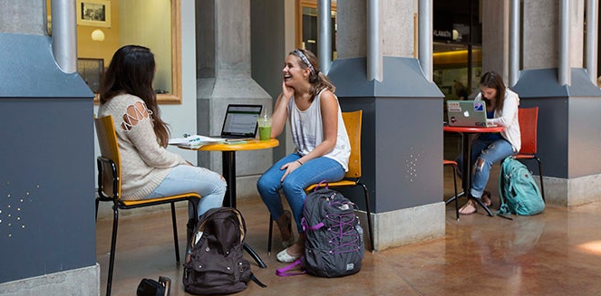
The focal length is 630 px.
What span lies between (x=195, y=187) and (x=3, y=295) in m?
1.17

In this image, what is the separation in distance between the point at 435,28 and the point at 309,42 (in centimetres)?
442

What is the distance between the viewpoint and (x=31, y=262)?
296 centimetres

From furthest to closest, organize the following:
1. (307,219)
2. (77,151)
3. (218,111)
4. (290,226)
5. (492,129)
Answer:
(218,111) > (492,129) > (290,226) > (307,219) > (77,151)

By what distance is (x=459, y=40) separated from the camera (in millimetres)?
12750

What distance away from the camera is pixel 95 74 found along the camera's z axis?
19.1 ft

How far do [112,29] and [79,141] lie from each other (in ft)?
10.2

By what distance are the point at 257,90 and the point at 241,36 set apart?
0.63 meters

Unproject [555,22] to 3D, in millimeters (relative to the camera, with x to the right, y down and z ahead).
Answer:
(2514, -1244, 6200)

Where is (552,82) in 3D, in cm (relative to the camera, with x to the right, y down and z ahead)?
(248, -64, 619)

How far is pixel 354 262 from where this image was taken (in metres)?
3.79

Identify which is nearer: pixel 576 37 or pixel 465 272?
pixel 465 272

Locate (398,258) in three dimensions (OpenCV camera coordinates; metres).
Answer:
(0.66, 0.74, 4.22)

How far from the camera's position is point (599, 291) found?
3490mm

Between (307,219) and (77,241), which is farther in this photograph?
(307,219)

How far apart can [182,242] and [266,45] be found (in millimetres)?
4664

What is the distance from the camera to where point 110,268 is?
3446mm

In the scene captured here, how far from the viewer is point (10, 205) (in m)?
2.88

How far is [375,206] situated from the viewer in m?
4.40

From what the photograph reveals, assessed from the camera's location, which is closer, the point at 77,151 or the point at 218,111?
the point at 77,151

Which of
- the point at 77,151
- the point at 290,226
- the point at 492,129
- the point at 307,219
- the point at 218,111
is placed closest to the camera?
the point at 77,151

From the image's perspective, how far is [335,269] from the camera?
3712mm

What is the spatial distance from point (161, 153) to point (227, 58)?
354 centimetres
